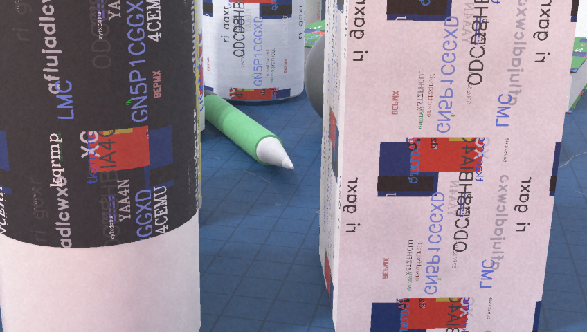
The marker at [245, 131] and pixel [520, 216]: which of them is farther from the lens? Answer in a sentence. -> Of the marker at [245, 131] and pixel [520, 216], the more distant from the viewpoint is the marker at [245, 131].
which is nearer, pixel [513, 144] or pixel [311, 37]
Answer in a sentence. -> Checking pixel [513, 144] against pixel [311, 37], the one with less depth is pixel [513, 144].
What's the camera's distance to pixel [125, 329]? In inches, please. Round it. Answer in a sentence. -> The distance from the camera to pixel [125, 329] comes out to 9 in.
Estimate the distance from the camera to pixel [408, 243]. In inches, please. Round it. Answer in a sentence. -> In this image, the depth of pixel [408, 243] is roughly 9 in.
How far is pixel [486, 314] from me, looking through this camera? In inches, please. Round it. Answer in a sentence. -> Pixel [486, 314] has a depth from the camera of 10 in.
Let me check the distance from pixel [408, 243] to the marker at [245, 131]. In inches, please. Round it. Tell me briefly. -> Straight-line distance, pixel [408, 243] to the marker at [245, 131]: 8 in.
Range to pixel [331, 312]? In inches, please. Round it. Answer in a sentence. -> The distance between the lens and pixel [331, 312] is 10 in.
